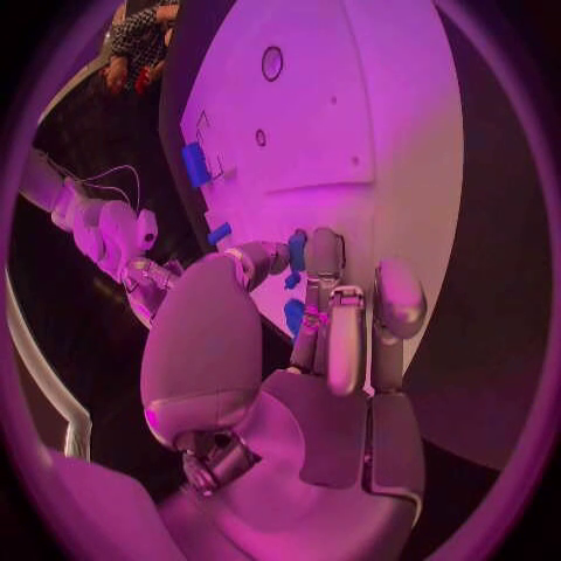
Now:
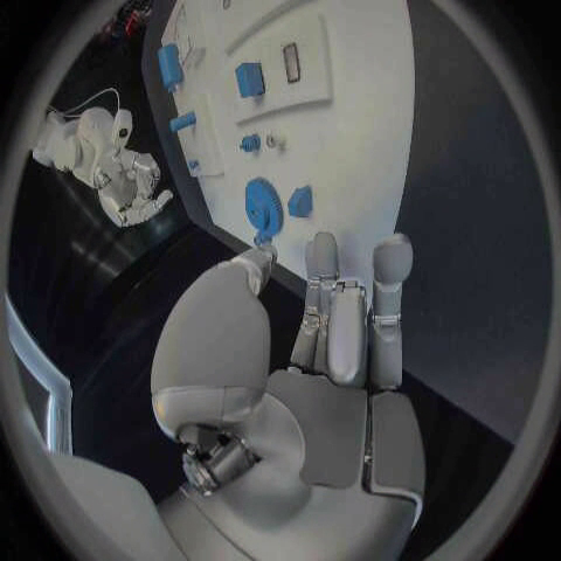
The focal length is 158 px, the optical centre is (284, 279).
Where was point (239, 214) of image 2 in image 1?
[274, 309]
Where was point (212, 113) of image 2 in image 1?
[248, 231]
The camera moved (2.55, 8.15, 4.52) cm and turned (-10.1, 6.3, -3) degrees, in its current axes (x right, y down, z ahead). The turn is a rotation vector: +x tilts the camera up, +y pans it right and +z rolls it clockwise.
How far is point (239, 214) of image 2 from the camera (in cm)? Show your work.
In image 1: (274, 309)
Lens distortion: too large to triangulate
Depth ~ 26.0 cm
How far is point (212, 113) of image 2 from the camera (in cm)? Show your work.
In image 1: (248, 231)
Lens distortion: too large to triangulate
Depth ~ 15.2 cm
